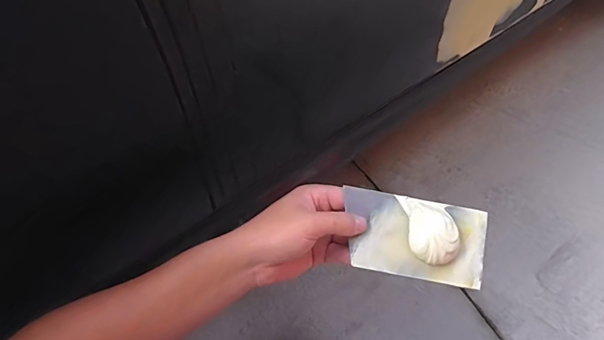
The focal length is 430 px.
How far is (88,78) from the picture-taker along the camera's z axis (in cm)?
39.5

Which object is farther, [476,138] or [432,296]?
[476,138]

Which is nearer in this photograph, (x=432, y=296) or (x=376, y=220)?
(x=376, y=220)

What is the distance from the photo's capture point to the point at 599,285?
2.977 feet

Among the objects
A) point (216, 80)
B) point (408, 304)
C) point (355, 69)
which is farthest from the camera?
point (408, 304)

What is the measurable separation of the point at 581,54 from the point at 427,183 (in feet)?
2.21

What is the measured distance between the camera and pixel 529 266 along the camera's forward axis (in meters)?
0.93

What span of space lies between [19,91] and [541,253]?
999mm

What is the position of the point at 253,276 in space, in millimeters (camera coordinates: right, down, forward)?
(-45, 99, 396)

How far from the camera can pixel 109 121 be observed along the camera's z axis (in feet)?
1.46

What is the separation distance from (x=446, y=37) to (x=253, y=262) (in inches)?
22.25

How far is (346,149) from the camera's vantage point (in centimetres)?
81.7

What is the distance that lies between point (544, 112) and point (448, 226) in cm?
94.0

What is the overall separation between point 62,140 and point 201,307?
21.0 centimetres

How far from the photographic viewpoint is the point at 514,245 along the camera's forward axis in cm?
95.3

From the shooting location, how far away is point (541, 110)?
1157mm

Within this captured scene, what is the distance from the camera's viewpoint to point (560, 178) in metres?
1.05

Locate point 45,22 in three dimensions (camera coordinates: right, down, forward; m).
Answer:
(-0.195, -0.112, 0.325)

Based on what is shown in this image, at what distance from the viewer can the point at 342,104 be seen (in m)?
0.67

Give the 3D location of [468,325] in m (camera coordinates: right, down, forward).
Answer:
(0.336, 0.316, 0.864)

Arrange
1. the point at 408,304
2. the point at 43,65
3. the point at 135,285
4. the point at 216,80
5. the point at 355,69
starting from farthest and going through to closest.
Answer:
the point at 408,304, the point at 355,69, the point at 216,80, the point at 135,285, the point at 43,65

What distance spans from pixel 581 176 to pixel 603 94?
30.1 cm

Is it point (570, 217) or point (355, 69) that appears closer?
point (355, 69)
